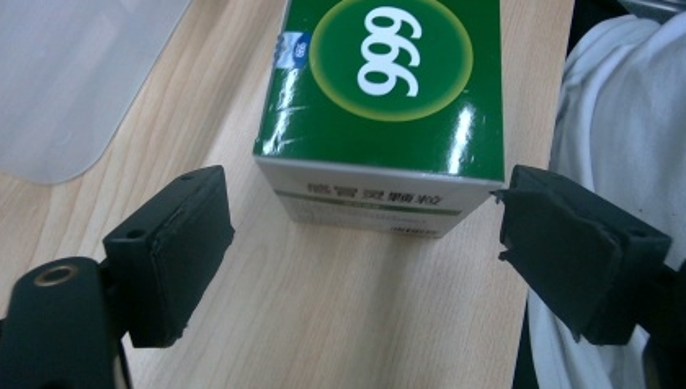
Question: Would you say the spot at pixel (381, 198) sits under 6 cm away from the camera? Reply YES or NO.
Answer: NO

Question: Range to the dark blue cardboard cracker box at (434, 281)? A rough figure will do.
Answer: I don't see the dark blue cardboard cracker box anywhere in the frame.

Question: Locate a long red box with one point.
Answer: I can't see the long red box here.

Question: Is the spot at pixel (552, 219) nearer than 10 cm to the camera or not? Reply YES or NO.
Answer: YES

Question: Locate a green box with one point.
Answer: (389, 89)

